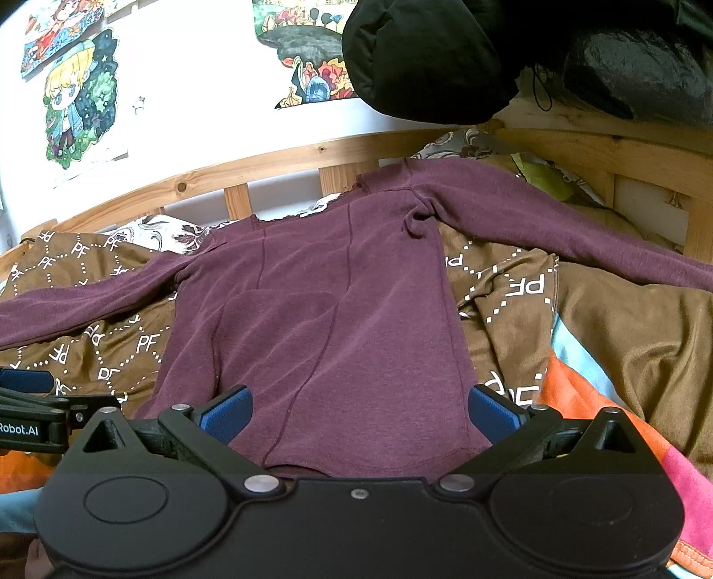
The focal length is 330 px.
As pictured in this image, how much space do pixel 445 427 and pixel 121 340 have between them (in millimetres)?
405

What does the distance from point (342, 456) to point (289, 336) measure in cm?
14.4

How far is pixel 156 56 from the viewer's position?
465 mm

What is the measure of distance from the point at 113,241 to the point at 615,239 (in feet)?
2.459

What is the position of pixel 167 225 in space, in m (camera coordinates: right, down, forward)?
(-0.380, -0.159, 0.567)

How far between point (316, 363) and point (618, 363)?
0.243m

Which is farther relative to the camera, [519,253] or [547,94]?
[547,94]

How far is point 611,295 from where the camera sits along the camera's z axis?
0.210 m

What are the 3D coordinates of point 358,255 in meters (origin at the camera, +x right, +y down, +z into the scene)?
(-0.002, -0.062, 0.408)

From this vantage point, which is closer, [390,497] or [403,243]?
[390,497]

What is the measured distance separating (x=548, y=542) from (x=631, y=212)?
19.42 inches

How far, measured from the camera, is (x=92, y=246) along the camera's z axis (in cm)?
44.4

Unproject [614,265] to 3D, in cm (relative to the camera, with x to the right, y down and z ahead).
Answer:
(24.5, -3.8, 24.8)

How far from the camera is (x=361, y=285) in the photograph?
36.1 centimetres

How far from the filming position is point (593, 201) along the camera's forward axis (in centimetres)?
36.9

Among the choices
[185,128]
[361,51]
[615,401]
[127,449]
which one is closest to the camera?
[127,449]

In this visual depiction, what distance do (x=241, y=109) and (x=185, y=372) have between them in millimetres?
574

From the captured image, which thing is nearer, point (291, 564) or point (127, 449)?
point (291, 564)

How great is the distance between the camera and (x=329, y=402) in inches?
9.70

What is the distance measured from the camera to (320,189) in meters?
0.640

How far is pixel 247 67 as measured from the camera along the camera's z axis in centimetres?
53.4

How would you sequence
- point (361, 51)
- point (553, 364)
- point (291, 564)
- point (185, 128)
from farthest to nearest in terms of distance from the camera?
point (185, 128) > point (361, 51) > point (553, 364) > point (291, 564)

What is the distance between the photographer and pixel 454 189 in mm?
382
